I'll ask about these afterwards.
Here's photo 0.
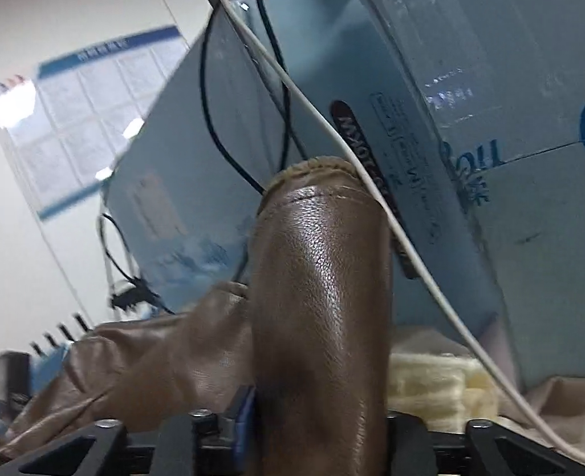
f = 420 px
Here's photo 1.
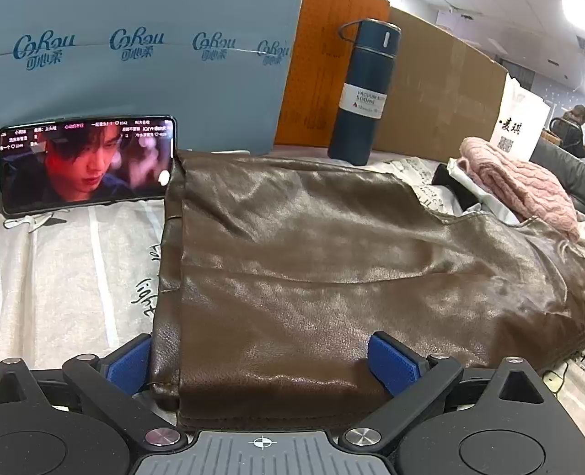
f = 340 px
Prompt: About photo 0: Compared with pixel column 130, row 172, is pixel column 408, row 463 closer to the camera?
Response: yes

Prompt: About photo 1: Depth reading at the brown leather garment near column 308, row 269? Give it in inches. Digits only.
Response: 7.5

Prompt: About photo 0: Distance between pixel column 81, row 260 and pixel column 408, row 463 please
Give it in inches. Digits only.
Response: 77.6

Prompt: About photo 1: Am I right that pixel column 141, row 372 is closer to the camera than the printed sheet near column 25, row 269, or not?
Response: yes

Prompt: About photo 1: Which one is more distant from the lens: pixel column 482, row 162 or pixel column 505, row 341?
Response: pixel column 482, row 162

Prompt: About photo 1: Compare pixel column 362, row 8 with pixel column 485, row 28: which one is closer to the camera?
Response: pixel column 362, row 8

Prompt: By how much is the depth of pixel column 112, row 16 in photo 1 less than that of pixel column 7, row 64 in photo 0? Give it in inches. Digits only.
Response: 56.9

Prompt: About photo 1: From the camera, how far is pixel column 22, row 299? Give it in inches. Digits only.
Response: 5.5

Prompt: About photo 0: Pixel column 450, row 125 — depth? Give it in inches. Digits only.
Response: 6.6

